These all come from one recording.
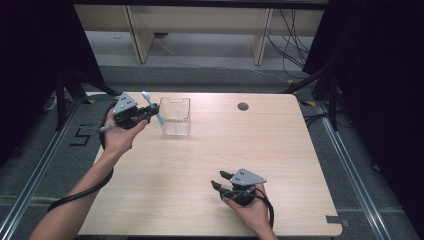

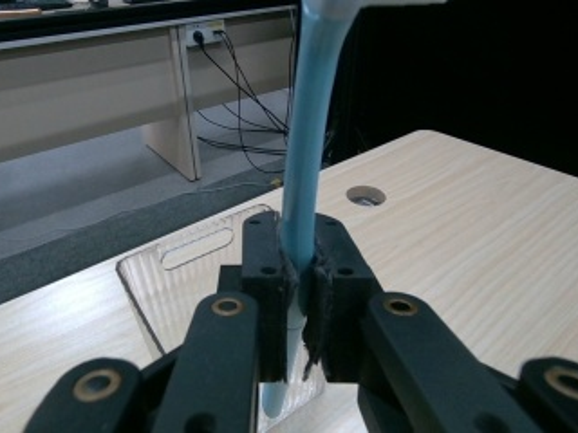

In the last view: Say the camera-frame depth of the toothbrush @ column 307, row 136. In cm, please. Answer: 7.7 cm
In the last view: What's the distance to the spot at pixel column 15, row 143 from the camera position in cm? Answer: 129.8 cm
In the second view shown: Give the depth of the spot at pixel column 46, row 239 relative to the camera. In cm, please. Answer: 145.2 cm
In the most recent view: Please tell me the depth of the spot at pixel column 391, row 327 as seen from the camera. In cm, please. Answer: 6.6 cm
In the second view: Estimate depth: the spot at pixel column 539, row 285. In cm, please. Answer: 38.1 cm
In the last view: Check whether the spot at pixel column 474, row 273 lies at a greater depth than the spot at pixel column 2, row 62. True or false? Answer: false
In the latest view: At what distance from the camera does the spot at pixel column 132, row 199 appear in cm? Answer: 170.3 cm
